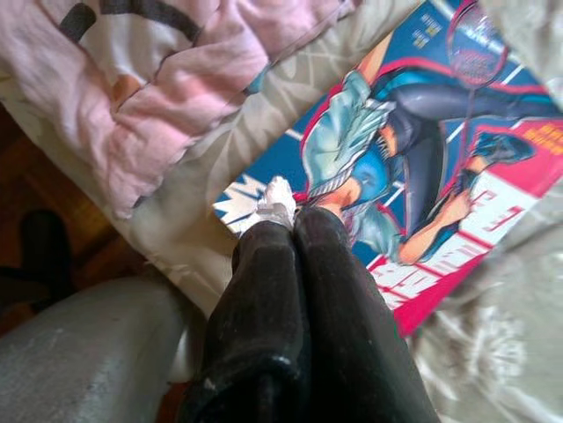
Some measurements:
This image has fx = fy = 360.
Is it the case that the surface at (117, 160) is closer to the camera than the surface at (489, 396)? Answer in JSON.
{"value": true}
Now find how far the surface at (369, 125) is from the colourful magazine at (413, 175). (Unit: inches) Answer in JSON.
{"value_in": 1.6}
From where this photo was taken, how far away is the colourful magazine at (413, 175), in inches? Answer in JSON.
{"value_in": 8.4}
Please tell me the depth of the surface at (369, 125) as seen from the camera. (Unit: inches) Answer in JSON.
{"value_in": 8.3}
